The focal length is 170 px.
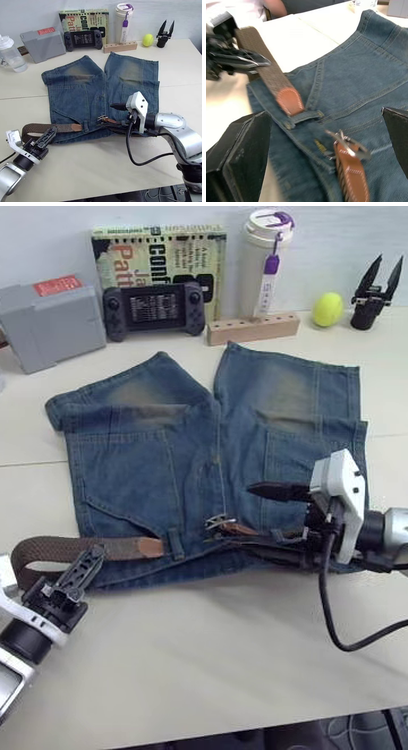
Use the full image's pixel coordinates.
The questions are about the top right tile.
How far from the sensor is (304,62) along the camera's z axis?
0.36 meters

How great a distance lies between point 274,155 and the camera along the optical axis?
0.646ft

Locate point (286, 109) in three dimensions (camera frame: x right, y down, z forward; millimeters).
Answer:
(-27, 11, 220)

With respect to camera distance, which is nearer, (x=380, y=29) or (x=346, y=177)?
(x=346, y=177)

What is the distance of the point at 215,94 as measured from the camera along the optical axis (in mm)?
321

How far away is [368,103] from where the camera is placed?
0.24 m

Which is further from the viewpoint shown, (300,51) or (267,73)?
(300,51)

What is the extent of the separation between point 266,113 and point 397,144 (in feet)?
0.24

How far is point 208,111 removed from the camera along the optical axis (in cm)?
28.8

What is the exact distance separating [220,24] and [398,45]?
0.32m

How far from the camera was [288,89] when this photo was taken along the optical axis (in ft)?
0.76

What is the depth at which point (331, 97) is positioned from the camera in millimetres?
254

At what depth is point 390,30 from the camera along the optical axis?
32.4cm

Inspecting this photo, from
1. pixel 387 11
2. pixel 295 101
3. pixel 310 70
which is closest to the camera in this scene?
pixel 295 101

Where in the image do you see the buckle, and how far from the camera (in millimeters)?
(350,147), 165 millimeters

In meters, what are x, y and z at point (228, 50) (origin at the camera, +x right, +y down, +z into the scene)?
(-0.115, -0.074, 0.248)

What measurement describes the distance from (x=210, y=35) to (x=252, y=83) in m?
0.09

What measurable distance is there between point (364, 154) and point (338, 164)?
0.03 meters
